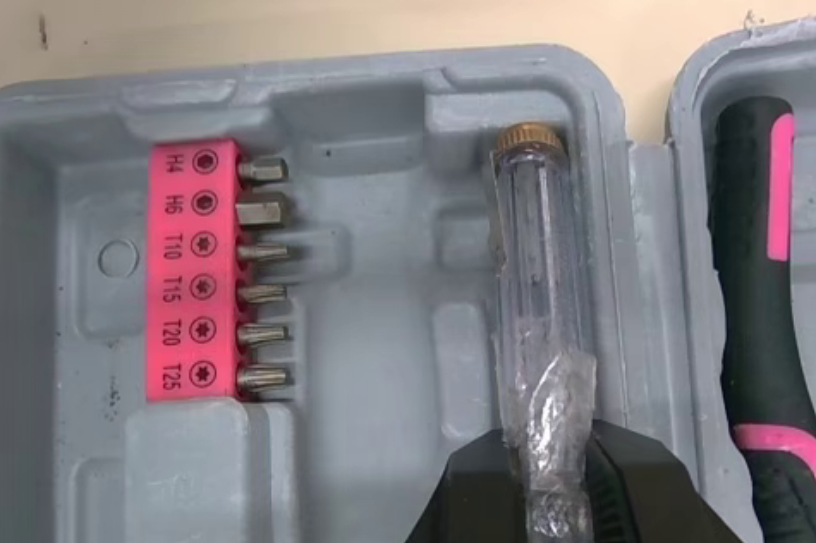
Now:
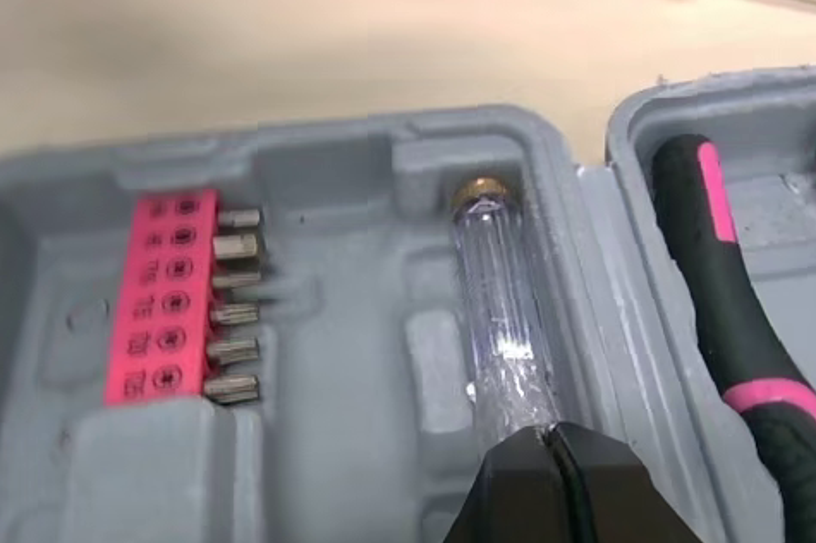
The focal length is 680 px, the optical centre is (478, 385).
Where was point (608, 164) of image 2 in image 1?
[666, 141]
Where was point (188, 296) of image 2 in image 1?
[214, 275]
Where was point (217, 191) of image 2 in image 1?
[236, 142]
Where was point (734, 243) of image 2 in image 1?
[785, 261]
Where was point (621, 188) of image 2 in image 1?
[675, 171]
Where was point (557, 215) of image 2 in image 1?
[599, 209]
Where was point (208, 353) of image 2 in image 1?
[239, 336]
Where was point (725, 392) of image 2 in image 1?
[736, 428]
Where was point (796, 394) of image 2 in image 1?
[804, 446]
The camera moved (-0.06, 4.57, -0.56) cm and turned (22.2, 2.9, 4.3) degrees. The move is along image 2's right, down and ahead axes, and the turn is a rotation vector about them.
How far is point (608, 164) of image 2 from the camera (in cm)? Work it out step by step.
Match in image 1: (666, 141)
Lens distortion: small
Corrected for the turn = (666, 141) rotated by (-22.2, -2.9, -4.3) degrees = (611, 404)
Shift in y = 404 - 164 = 240 px
Pixels from centre = 404 - 385 = 19 px
Depth = (focal length · move down - pixels from centre · move ahead) / shift = (680 · 4.57 - 19 · (-0.56)) / 240 = (3107.6 - (-10.64)) / 240 = 3118.24 / 240 = 13.0 cm
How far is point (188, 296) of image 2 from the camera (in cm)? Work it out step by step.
Match in image 1: (214, 275)
Lens distortion: small
Corrected for the turn = (214, 275) rotated by (-22.2, -2.9, -4.3) degrees = (170, 565)
Shift in y = 565 - 296 = 269 px
Pixels from centre = 565 - 385 = 180 px
Depth = (focal length · move down - pixels from centre · move ahead) / shift = (680 · 4.57 - 180 · (-0.56)) / 269 = (3107.6 - (-100.8)) / 269 = 3208.4 / 269 = 11.9 cm
